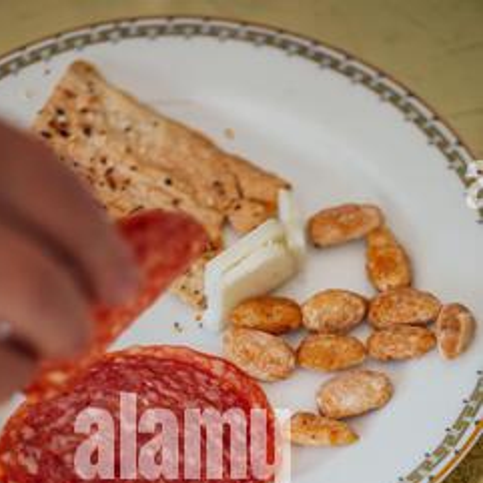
At its longest, the almond at (343,223) measures roughly 23 millimeters.
The distance from the camera to the almond at (343,223) comes out to 663 millimeters.
From the image, the width of the flatbread cracker is estimated at 36 millimeters.
Measured in 3D, the distance from the white cheese at (253,265) to the almond at (343,223) is 35 millimeters.
